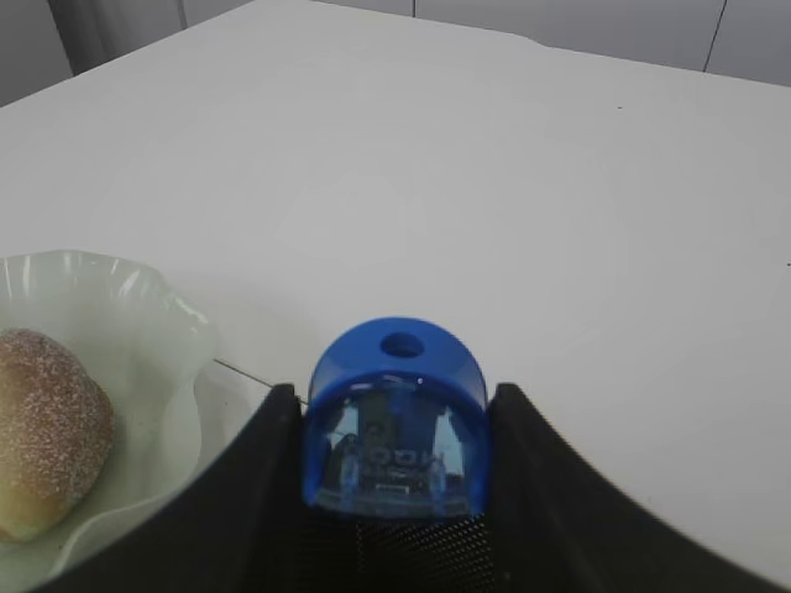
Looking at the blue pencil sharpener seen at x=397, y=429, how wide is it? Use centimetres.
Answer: about 3.1 cm
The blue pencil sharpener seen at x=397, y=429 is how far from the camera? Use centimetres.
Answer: about 10.5 cm
